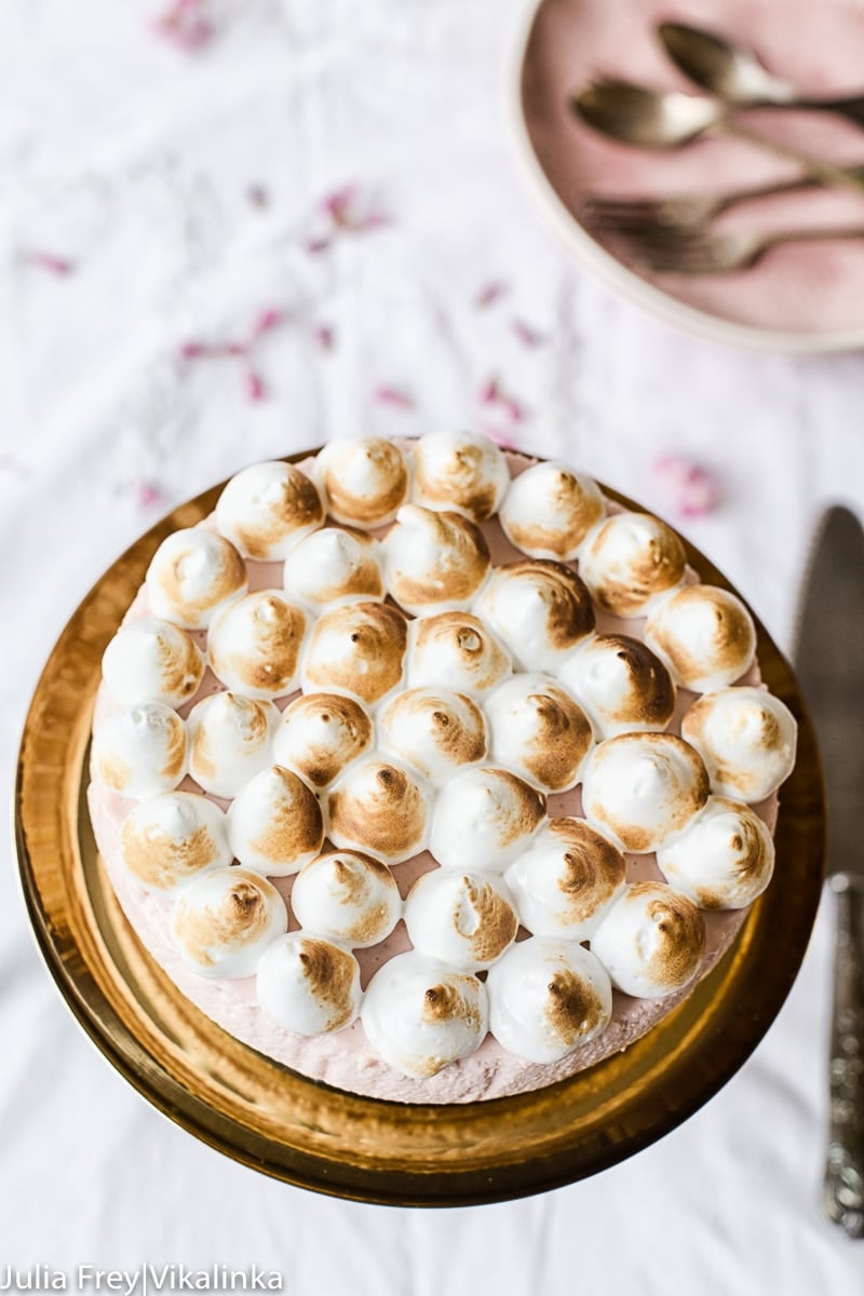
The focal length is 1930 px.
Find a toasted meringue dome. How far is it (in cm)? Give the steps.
Position in the image: (423, 1013)
Endpoints: (363, 1002), (487, 1026)
Size in pixels = sqrt((487 - 363)^2 + (1026 - 1002)^2) = 126 px
True size: about 3.8 cm
Depth = focal length * true size / size in pixels = 1930 * 3.8 / 126 = 58.2 cm
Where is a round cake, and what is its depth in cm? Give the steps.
Position in the image: (435, 769)
Endpoints: (104, 680), (772, 856)
Size in pixels = sqrt((772 - 104)^2 + (856 - 680)^2) = 691 px
True size: about 21.5 cm
Depth = focal length * true size / size in pixels = 1930 * 21.5 / 691 = 60.1 cm
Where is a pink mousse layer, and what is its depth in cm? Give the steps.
Position in the image: (352, 1042)
Endpoints: (104, 861), (679, 1000)
Size in pixels = sqrt((679 - 104)^2 + (1000 - 861)^2) = 592 px
True size: about 18.3 cm
Depth = focal length * true size / size in pixels = 1930 * 18.3 / 592 = 59.7 cm
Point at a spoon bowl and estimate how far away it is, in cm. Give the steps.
Position in the image: (647, 115)
Endpoints: (571, 105), (721, 122)
Size in pixels = sqrt((721 - 571)^2 + (122 - 105)^2) = 151 px
True size: about 6.6 cm
Depth = focal length * true size / size in pixels = 1930 * 6.6 / 151 = 84.4 cm
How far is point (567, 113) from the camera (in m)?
0.838
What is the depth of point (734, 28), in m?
0.864
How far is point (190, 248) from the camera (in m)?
0.864
